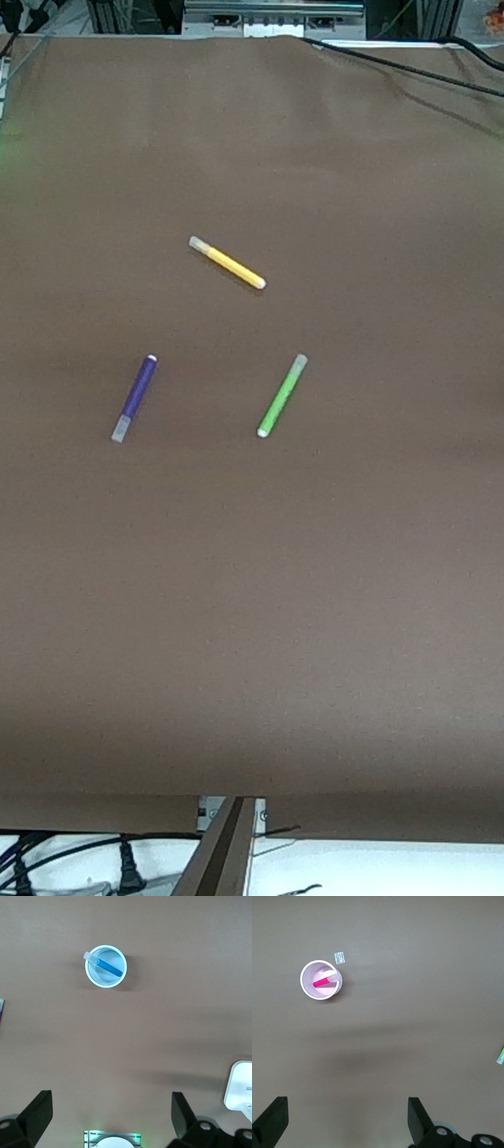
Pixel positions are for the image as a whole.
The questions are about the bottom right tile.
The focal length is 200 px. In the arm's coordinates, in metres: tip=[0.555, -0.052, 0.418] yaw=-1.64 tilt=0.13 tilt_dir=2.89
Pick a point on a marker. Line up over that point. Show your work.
Marker: pixel (322, 981)
Where the gripper would land: (361, 1014)
Error right in the image ≈ -0.094 m
Error up in the image ≈ 0.094 m
Image right, in the arm's axes = (cos(yaw), sin(yaw)) = (cos(-1.64), sin(-1.64)) = (-0.069, -0.998)
Image up, in the arm's axes = (-sin(yaw), cos(yaw)) = (0.998, -0.069)
Move = error right × image right + error up × image up = -0.094 × (-0.069, -0.998) + 0.094 × (0.998, -0.069) = (0.100, 0.087) m
Target = tip + move = (0.555, -0.052) + (0.100, 0.087) = (0.655, 0.035) m
Length of the move = √(0.100² + 0.087²) = 0.133 m
Lined up before the move (within 0.02 m)? 0.133 ≥ 0.02, so no
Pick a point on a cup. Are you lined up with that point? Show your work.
Cup: pixel (304, 982)
Where the gripper would land: (361, 1014)
Error right in the image ≈ -0.132 m
Error up in the image ≈ 0.093 m
Image right, in the arm's axes = (cos(yaw), sin(yaw)) = (cos(-1.64), sin(-1.64)) = (-0.069, -0.998)
Image up, in the arm's axes = (-sin(yaw), cos(yaw)) = (0.998, -0.069)
Move = error right × image right + error up × image up = -0.132 × (-0.069, -0.998) + 0.093 × (0.998, -0.069) = (0.102, 0.125) m
Target = tip + move = (0.555, -0.052) + (0.102, 0.125) = (0.657, 0.073) m
Length of the move = √(0.102² + 0.125²) = 0.161 m
Lined up (within 0.02 m)? 0.161 ≥ 0.02, so no
